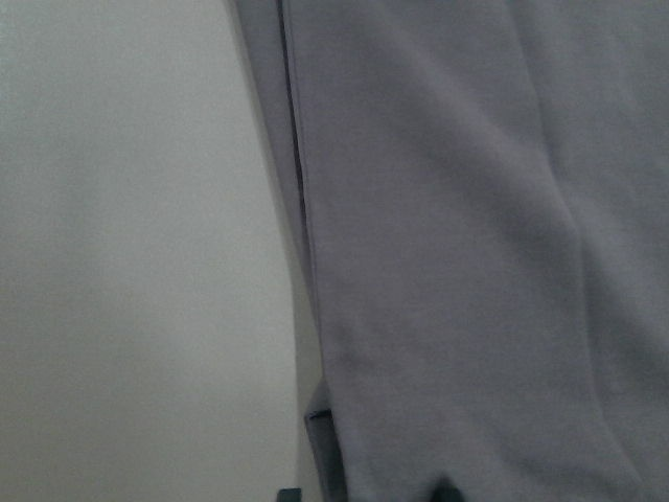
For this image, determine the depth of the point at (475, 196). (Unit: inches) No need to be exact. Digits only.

8

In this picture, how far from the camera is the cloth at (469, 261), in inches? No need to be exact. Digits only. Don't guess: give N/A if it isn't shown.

8

